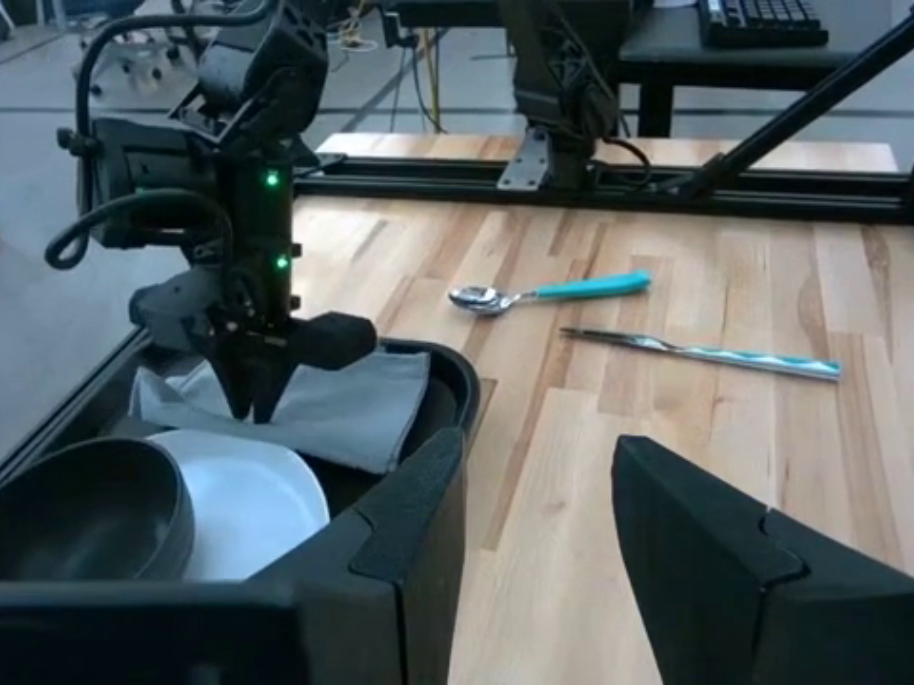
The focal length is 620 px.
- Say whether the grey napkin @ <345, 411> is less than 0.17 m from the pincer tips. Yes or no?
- No
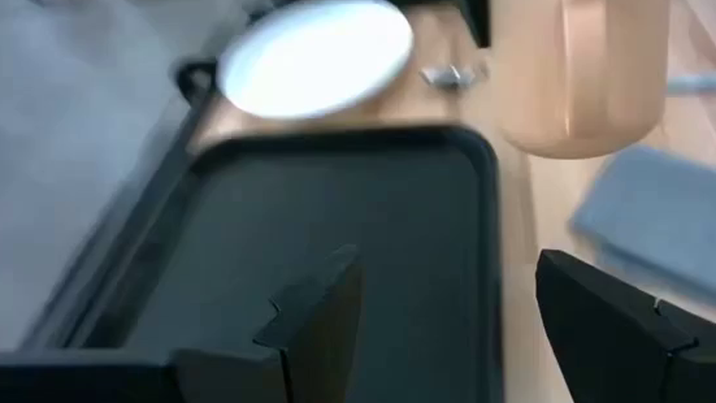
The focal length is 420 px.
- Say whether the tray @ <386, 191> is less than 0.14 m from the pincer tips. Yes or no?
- No
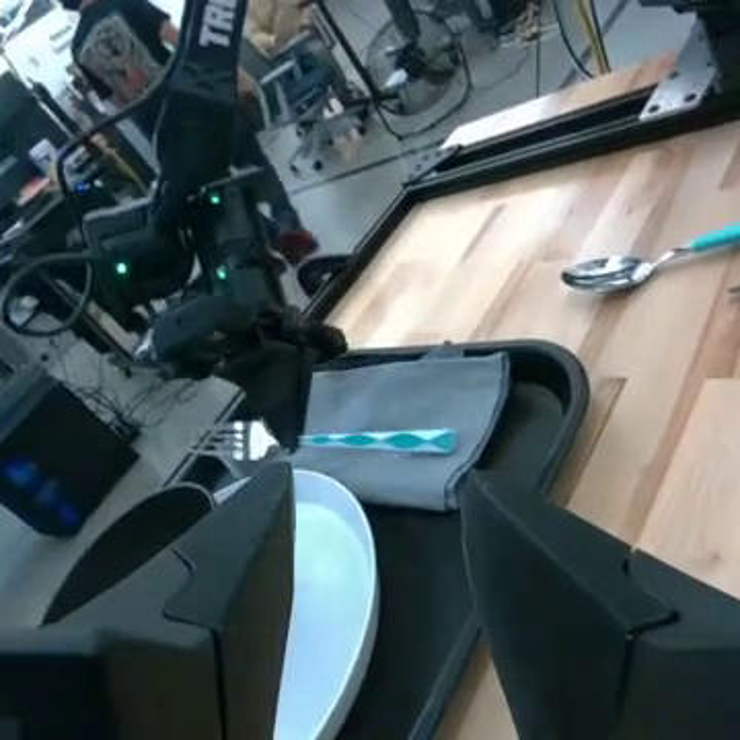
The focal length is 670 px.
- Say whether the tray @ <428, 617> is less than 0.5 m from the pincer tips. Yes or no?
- Yes
